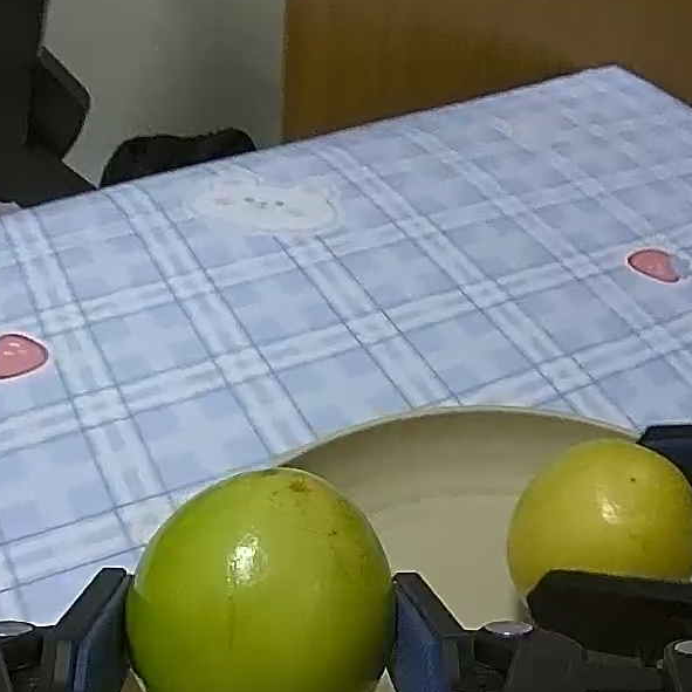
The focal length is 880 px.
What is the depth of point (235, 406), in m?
0.29
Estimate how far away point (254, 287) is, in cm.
34.1
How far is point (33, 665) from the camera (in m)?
0.11
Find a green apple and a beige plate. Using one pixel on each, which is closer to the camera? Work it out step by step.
Green apple: pixel (260, 614), depth: about 12.3 cm
Beige plate: pixel (436, 481), depth: about 24.7 cm
Depths: 12.3 < 24.7
Answer: green apple
